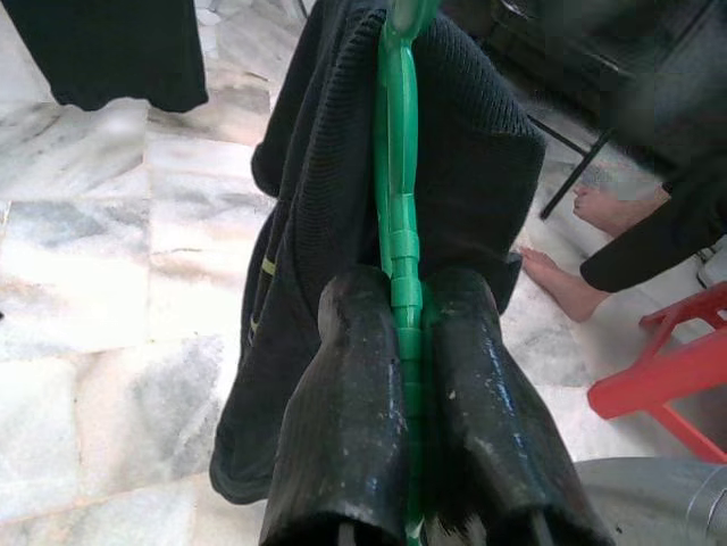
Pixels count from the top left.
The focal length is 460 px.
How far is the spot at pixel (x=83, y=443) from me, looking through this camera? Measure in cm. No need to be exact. About 72cm.
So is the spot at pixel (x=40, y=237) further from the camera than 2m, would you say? No.
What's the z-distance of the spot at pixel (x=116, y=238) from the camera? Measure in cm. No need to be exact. About 92cm.
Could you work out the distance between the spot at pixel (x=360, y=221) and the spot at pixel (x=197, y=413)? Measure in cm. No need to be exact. About 75cm.
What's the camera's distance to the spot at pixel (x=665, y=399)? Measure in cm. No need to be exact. About 84cm.
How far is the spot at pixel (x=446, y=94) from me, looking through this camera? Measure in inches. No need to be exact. About 4in.
